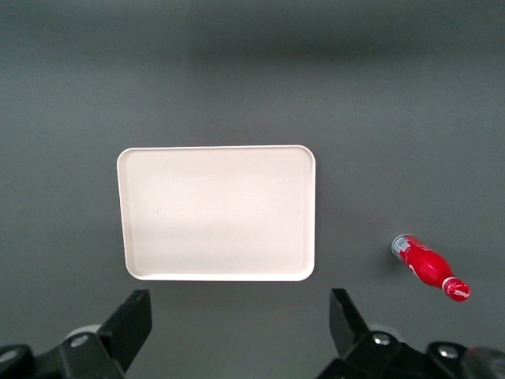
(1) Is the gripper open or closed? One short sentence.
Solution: The gripper is open.
(2) How far does the hand need to go straight ahead to be even with the bottle at (430, 268)? Roughly is fine. Use a full sentence.
Solution: The gripper's remaining advance to be level with the bottle at (430, 268) is 30cm.
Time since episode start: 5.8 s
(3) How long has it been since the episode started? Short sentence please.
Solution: It has been 5.8 s since the episode started.
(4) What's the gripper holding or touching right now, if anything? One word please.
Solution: Nothing
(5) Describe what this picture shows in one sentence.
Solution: A pale, empty rectangular tray and a small red bottle lie on a dark grey surface, with two black gripper fingers at the bottom edge.
